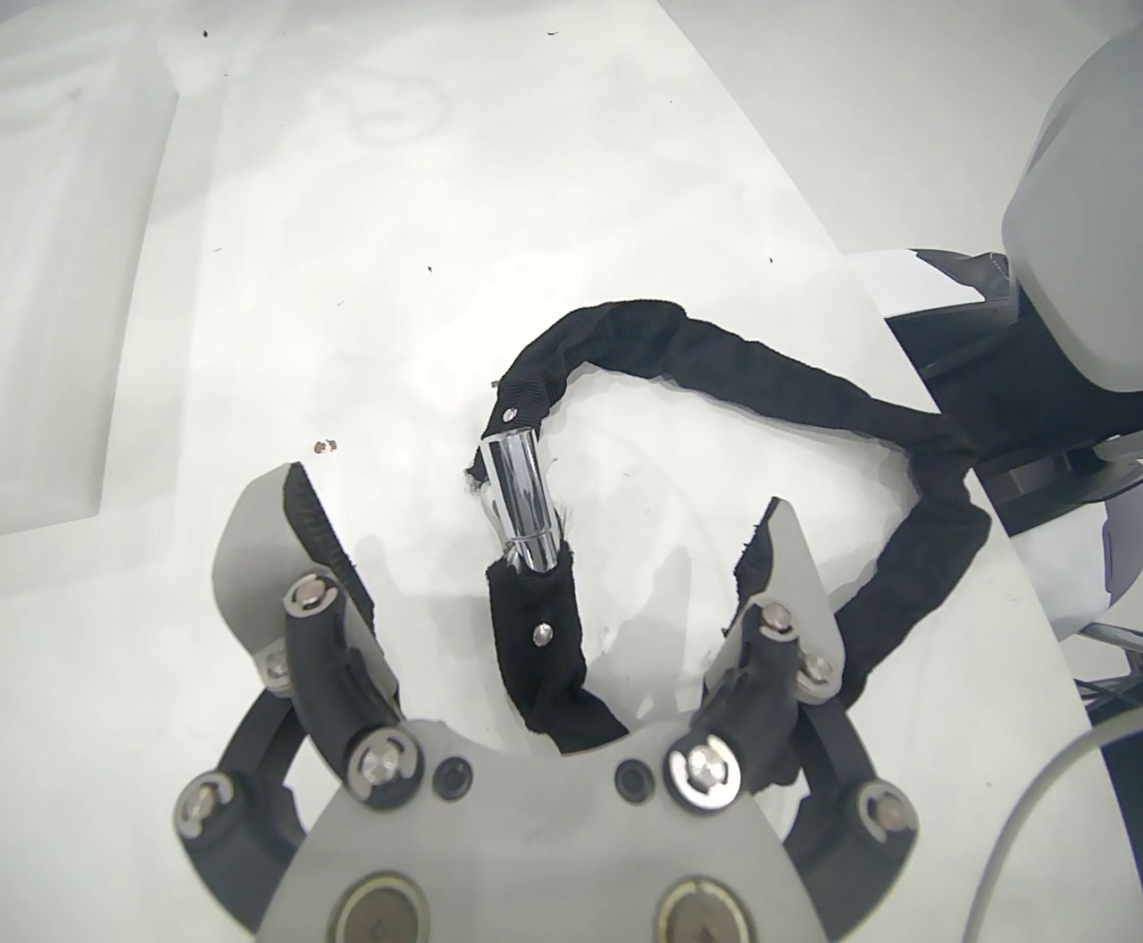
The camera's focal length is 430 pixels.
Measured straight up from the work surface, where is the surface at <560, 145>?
0.0 cm
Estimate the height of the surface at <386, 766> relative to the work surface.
9.7 cm
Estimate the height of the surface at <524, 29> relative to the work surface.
0.0 cm
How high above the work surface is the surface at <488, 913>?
10.6 cm
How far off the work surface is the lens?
16.7 cm
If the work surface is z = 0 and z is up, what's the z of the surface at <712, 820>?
10.2 cm
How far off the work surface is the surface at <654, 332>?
1.9 cm
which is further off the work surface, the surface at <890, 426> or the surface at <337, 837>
the surface at <337, 837>
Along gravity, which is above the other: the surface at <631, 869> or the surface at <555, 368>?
the surface at <631, 869>
